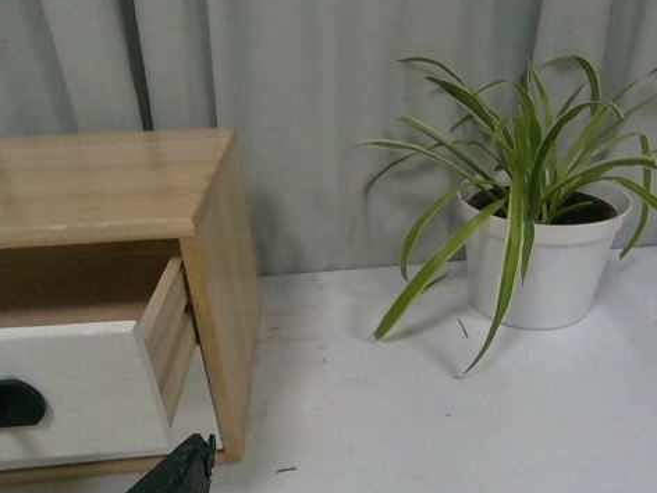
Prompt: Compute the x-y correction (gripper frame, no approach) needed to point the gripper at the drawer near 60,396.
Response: Left 16.2 centimeters, down 10.4 centimeters.

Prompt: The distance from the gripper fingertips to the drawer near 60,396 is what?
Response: Approximately 23.8 centimeters.

